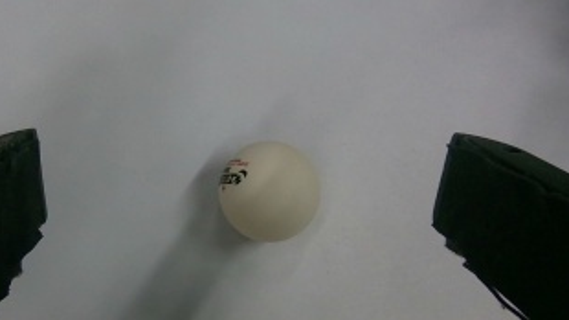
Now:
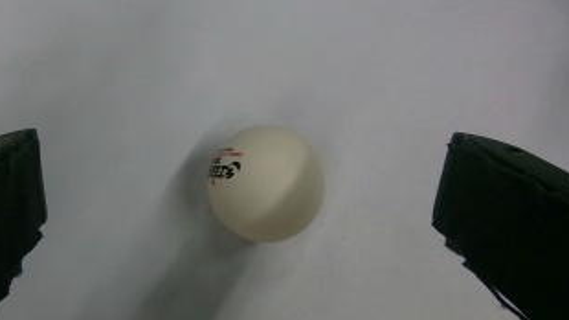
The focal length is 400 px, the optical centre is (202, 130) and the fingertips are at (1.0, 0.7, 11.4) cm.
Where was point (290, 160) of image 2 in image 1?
[291, 169]
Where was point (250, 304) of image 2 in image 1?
[254, 298]
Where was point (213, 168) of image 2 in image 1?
[223, 176]
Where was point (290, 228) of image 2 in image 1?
[292, 229]
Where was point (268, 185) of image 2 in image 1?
[271, 190]
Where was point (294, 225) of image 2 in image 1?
[295, 226]
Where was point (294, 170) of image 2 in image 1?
[294, 177]
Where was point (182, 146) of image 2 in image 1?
[195, 159]
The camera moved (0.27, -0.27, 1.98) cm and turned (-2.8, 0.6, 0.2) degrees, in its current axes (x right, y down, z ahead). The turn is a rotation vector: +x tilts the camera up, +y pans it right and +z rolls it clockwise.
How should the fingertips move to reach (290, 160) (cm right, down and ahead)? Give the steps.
Match in image 1: (291, 169)
Lens distortion: small
With the camera's turn undone = (291, 169) rotated by (2.8, -0.6, -0.2) degrees = (286, 149)
Shift in y = 149 - 160 = -11 px
Pixels from centre = 149 - 130 = 19 px
Depth = (focal length × move down - pixels from centre × move ahead) / shift = (400 × (-0.27) - 19 × 1.98) / (-11) = (-108 - 37.62) / (-11) = -145.62 / (-11) = 13.2 cm
Right of the camera = (x - centre x) × depth / focal length = (290 - 202) × 13.2 / 400 = 2.9 cm
Down from the camera = (y - centre y) × depth / focal length = (160 - 130) × 13.2 / 400 = 1.0 cm
Offset = (right, down, depth) - fingertips = (2.9, 1.0, 13.2) - (1.0, 0.7, 11.4) = (1.9, 0.3, 1.8) cm
Is that point where the fingertips would close? no
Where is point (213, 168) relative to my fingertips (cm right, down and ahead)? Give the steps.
Match in image 1: (223, 176)
Lens distortion: small
With the camera's turn undone = (223, 176) rotated by (2.8, -0.6, -0.2) degrees = (219, 156)
Shift in y = 156 - 168 = -12 px
Pixels from centre = 156 - 130 = 26 px
Depth = (focal length × move down - pixels from centre × move ahead) / shift = (400 × (-0.27) - 26 × 1.98) / (-12) = (-108 - 51.48) / (-12) = -159.48 / (-12) = 13.3 cm
Right of the camera = (x - centre x) × depth / focal length = (213 - 202) × 13.3 / 400 = 0.4 cm
Down from the camera = (y - centre y) × depth / focal length = (168 - 130) × 13.3 / 400 = 1.3 cm
Offset = (right, down, depth) - fingertips = (0.4, 1.3, 13.3) - (1.0, 0.7, 11.4) = (-0.6, 0.6, 1.9) cm
Is that point where the fingertips would close? no
